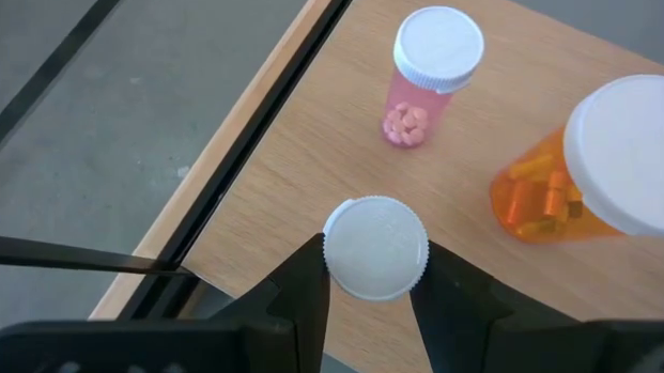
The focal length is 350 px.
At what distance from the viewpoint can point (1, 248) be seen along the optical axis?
0.235ft

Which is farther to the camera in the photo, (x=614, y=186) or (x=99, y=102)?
(x=99, y=102)

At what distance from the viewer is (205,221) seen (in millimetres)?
157

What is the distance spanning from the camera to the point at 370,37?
175mm

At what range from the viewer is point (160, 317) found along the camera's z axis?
174 millimetres

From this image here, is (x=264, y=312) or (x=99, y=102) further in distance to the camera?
(x=99, y=102)

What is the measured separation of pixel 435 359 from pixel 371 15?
0.162 m

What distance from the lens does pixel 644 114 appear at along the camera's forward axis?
0.297 feet

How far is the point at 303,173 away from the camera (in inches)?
6.24

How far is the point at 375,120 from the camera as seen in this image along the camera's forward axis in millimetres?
164

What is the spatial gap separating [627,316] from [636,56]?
0.125 metres

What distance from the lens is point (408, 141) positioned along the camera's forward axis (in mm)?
155

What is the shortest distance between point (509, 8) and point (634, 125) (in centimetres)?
11.6

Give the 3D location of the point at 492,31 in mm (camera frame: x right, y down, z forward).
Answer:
(81, -79, 174)

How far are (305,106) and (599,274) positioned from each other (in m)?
0.148

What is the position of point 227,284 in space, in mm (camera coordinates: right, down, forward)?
(-45, 42, 148)

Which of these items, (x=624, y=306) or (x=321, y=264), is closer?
(x=321, y=264)
